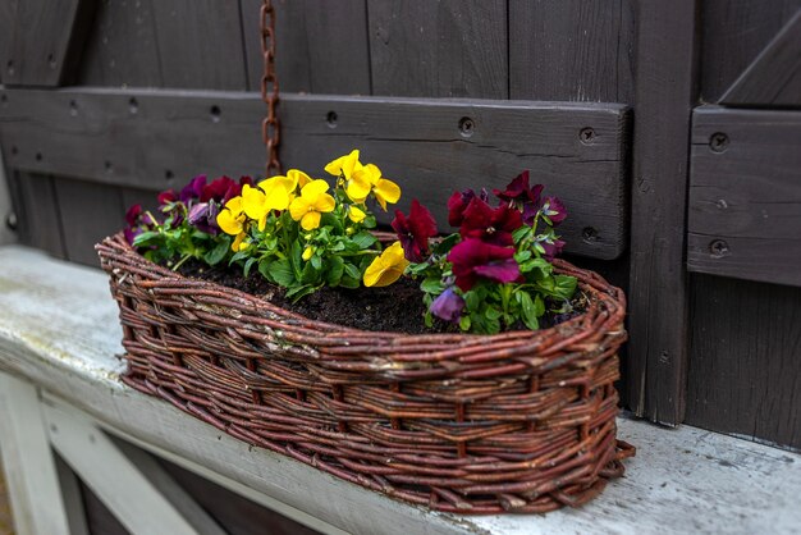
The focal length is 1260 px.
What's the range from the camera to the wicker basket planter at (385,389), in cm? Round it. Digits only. 89
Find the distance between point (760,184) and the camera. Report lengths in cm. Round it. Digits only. 91
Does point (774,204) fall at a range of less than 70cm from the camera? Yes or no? no
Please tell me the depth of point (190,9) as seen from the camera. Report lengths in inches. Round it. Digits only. 51
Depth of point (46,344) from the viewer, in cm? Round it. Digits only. 129
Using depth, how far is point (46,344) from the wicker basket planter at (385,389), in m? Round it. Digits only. 0.54
